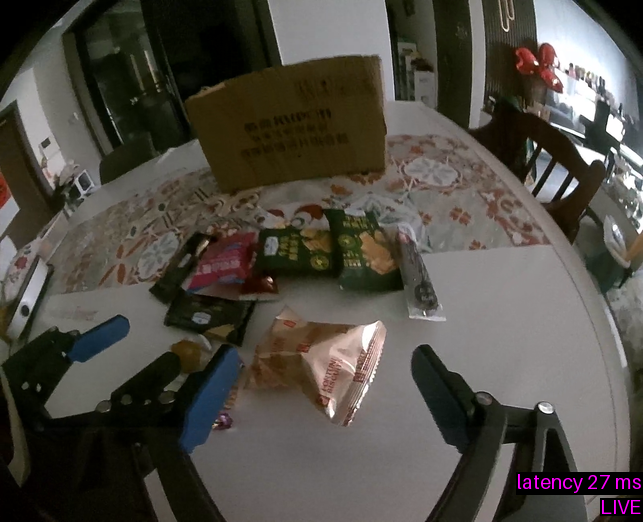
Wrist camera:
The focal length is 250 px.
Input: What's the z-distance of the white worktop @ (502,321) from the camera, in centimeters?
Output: Roughly 15.1 cm.
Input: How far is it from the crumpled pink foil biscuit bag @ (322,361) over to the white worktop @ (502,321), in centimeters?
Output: Roughly 14.0 cm.
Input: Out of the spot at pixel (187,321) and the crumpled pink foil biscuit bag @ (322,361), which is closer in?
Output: The crumpled pink foil biscuit bag @ (322,361).
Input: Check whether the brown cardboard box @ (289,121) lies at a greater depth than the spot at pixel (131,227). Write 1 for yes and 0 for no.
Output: 0
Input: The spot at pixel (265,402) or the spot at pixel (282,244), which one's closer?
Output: The spot at pixel (265,402).
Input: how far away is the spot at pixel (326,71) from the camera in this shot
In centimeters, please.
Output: Roughly 18.8 cm.
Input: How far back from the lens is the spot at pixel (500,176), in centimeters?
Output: Roughly 26.7 cm.
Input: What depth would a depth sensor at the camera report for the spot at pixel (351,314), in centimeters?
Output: Roughly 17.7 cm.
